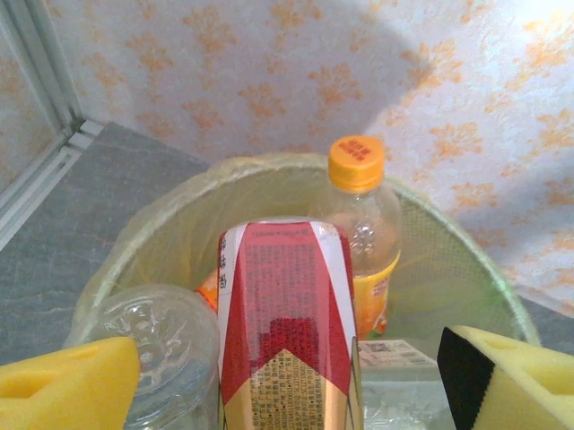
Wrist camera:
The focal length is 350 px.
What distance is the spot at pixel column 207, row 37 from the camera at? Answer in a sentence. Looking through the camera, the spot at pixel column 207, row 37 is about 370 millimeters away.
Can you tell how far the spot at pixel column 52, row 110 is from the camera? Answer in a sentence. Measured from the camera, the spot at pixel column 52, row 110 is 512 millimeters away.
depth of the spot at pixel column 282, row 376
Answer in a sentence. In this image, the depth of the spot at pixel column 282, row 376 is roughly 145 millimeters.
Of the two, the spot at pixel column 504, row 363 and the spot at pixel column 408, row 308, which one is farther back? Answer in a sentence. Of the pair the spot at pixel column 504, row 363 and the spot at pixel column 408, row 308, the one farther out is the spot at pixel column 408, row 308.
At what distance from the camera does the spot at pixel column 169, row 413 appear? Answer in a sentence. The depth of the spot at pixel column 169, row 413 is 138 millimeters.
